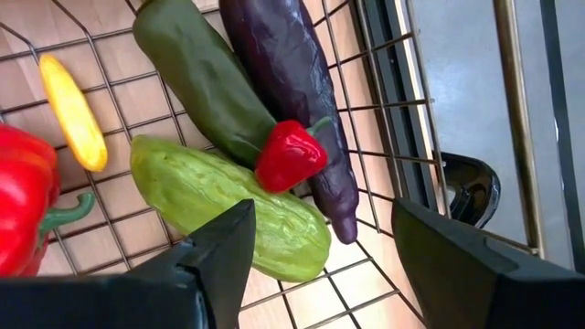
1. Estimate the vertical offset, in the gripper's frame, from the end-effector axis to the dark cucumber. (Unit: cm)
4.2 centimeters up
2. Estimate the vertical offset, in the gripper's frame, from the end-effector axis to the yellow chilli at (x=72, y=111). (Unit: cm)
2.7 centimeters up
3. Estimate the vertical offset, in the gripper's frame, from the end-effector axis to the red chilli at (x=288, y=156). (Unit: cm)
1.0 centimeters up
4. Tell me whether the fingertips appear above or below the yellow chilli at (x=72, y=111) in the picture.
below
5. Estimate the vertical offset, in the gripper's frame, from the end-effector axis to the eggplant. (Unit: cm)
3.4 centimeters up
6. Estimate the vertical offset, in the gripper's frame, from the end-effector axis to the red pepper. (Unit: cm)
0.2 centimeters up
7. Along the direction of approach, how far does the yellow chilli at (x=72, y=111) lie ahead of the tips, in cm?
6.0 centimeters
